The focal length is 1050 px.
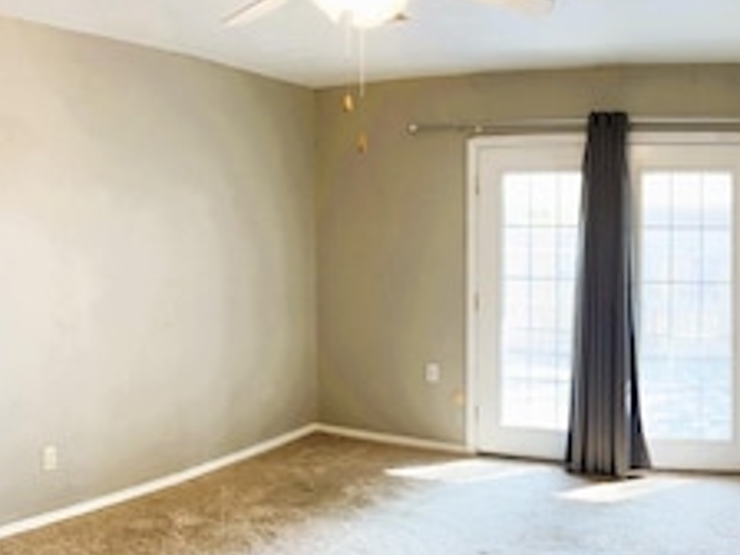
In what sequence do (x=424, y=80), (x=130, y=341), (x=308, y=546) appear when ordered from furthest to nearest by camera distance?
(x=424, y=80), (x=130, y=341), (x=308, y=546)

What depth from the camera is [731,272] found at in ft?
19.4

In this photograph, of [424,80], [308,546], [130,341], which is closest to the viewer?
[308,546]

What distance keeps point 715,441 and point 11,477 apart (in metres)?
3.79

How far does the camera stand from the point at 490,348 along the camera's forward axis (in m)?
6.37

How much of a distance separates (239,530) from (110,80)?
2254mm

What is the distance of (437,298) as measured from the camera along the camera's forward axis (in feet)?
21.3

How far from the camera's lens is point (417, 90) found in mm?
6470

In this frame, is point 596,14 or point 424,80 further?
point 424,80

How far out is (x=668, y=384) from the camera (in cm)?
602

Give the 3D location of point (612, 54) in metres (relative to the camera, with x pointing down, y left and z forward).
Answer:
(-1.16, -1.27, 5.63)

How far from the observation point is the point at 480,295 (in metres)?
6.38

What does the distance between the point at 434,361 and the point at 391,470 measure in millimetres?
868

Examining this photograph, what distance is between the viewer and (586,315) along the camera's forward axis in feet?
19.5

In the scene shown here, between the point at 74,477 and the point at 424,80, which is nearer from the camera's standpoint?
the point at 74,477

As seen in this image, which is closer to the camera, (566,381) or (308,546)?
(308,546)

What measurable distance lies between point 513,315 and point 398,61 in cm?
165

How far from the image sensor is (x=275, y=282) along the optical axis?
646cm

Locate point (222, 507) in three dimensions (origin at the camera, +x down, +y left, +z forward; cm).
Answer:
(113, 73, 512)

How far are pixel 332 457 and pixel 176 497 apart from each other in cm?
119

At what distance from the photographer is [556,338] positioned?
624cm

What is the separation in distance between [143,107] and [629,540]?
315 centimetres

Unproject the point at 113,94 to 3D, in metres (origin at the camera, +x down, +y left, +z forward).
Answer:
(-0.90, 1.26, 5.19)
